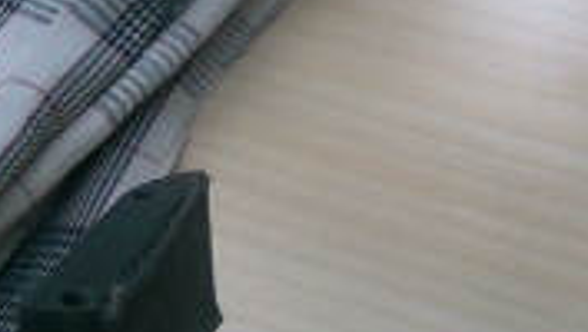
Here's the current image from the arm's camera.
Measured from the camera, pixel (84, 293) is 2.8 inches away.
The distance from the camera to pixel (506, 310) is 7.3 inches.
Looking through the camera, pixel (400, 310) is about 7.5 inches away.
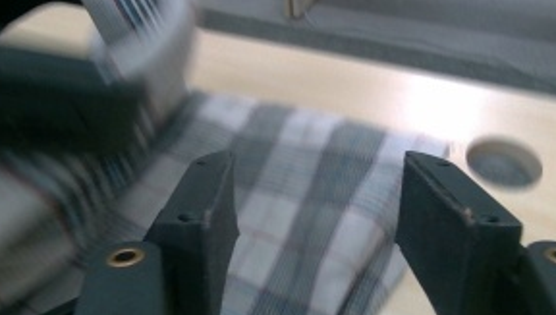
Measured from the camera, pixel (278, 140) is 12.0 inches away.
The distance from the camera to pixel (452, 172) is 3.6 inches.
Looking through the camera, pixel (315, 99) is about 14.0 inches away.
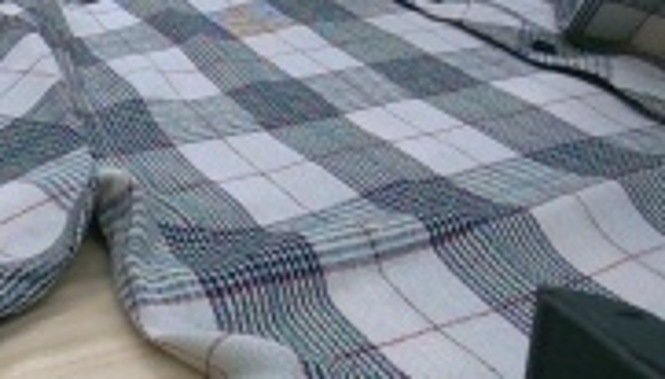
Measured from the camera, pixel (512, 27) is 16.4 inches away.
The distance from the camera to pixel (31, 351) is 7.3 inches.
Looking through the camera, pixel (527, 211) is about 10.1 inches away.
